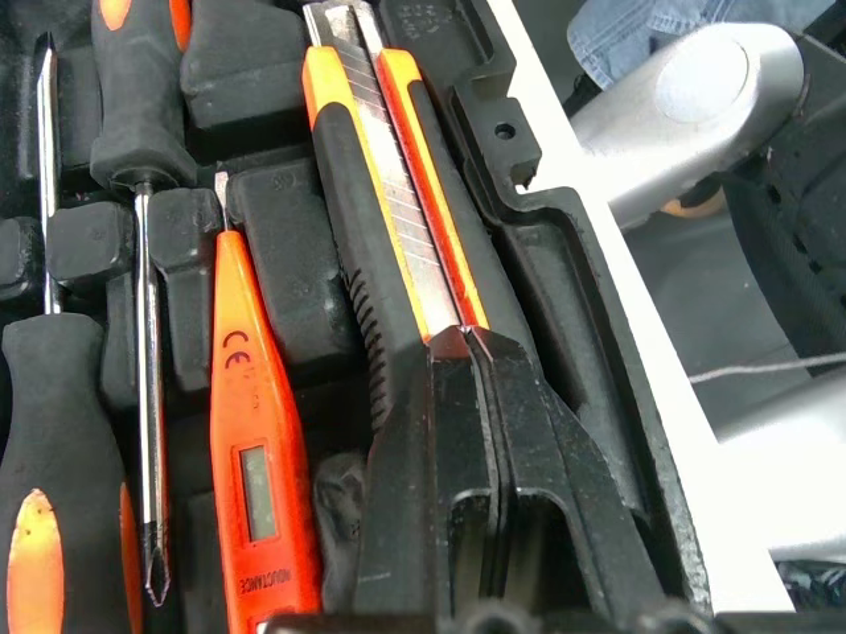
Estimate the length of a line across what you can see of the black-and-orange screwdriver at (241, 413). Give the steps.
Actual size ≈ 1.7 cm
Endpoints: (210, 417), (296, 408)
Apparent size = √((296 - 210)² + (417 - 408)²) = 86 px
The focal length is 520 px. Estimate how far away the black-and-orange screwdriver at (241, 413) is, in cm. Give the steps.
Depth = focal length × actual size / apparent size = 520 × 1.7 / 86 = 10.3 cm
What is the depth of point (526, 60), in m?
0.152
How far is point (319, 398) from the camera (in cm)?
11.7
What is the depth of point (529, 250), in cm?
11.5
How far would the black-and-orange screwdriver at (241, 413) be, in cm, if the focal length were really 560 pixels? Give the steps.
Depth = focal length × actual size / apparent size = 560 × 1.7 / 86 = 11.1 cm
